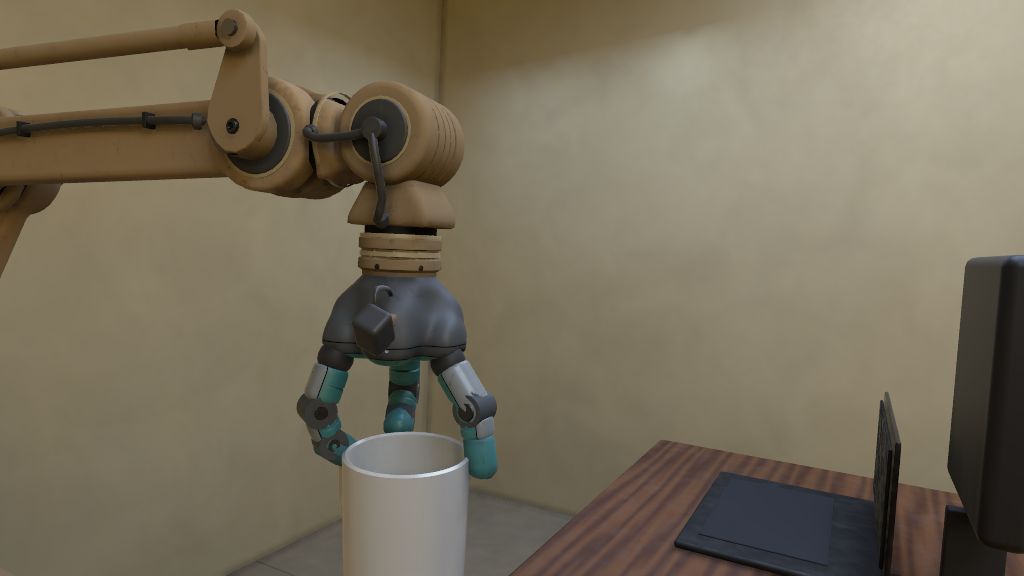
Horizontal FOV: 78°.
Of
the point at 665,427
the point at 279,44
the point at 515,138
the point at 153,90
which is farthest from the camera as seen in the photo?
the point at 515,138

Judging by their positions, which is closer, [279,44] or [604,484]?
[279,44]

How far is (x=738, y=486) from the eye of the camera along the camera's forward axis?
1722 millimetres

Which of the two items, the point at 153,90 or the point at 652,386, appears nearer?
the point at 153,90

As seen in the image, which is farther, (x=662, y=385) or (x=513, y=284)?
(x=513, y=284)

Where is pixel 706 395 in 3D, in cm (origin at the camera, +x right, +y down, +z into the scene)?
(90.7, 50.1, 297.2)

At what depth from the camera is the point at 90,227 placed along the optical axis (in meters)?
2.037

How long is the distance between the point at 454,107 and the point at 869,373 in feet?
8.048

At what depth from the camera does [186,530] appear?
7.916ft

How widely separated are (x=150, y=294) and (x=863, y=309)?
2.760m

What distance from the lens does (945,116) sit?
250.0 cm

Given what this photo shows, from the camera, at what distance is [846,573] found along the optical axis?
1274 millimetres

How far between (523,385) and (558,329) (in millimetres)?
374

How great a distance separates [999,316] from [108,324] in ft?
7.760

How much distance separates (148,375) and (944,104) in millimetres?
3156

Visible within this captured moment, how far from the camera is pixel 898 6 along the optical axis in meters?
2.562

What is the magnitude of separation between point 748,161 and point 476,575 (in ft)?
7.058

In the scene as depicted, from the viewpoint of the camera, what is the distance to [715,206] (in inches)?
115.17

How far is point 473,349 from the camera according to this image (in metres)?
3.574

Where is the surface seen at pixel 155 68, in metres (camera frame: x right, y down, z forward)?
(-1.222, -0.753, 2.186)

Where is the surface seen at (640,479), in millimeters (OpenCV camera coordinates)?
(364, 542, 1804)

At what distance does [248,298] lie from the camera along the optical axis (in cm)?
258.7

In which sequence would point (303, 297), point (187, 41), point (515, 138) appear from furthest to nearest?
1. point (515, 138)
2. point (303, 297)
3. point (187, 41)
